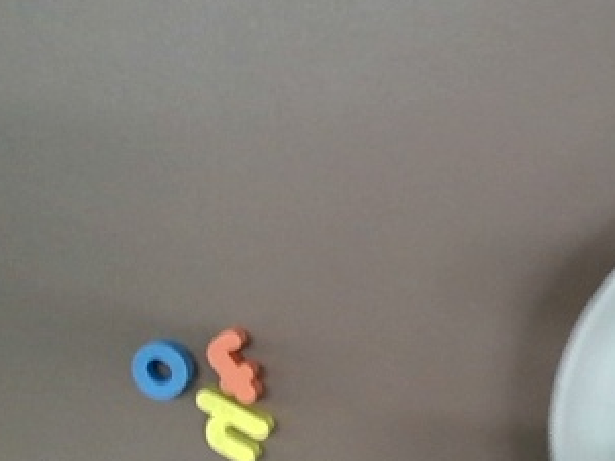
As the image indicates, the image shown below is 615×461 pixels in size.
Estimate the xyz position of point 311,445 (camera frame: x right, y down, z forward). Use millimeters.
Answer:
(2, 93, 340)

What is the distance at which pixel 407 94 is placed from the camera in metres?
0.31

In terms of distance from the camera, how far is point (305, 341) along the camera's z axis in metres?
0.33

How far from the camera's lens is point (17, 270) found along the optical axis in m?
0.37

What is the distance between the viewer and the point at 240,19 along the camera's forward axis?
0.32 metres

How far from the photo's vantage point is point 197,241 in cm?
34.1

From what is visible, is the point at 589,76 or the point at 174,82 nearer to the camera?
the point at 589,76

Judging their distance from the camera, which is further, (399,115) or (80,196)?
(80,196)

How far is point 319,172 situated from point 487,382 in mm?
109

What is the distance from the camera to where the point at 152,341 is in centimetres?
35.3

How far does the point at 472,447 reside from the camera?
319 millimetres

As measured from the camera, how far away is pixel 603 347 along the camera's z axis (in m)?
0.28

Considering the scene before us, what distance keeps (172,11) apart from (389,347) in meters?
0.16

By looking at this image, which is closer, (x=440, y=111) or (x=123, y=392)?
(x=440, y=111)

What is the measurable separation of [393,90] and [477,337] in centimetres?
10.3

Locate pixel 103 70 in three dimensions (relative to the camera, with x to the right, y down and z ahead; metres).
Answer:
(-0.081, -0.064, 0.341)

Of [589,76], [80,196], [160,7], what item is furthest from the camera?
[80,196]

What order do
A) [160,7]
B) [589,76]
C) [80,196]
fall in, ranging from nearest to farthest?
[589,76] < [160,7] < [80,196]

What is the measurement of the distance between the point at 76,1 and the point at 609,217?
22.8cm

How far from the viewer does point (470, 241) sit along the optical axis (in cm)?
30.7

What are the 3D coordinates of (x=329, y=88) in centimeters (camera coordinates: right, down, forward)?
(1.0, -5.5, 31.5)

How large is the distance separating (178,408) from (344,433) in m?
0.07
